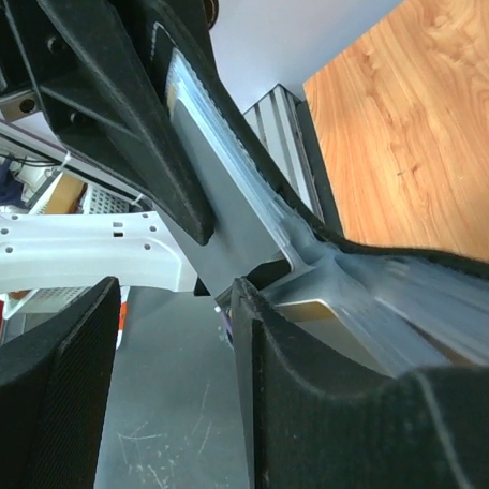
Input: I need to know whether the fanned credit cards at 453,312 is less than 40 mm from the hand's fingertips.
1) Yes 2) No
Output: 2
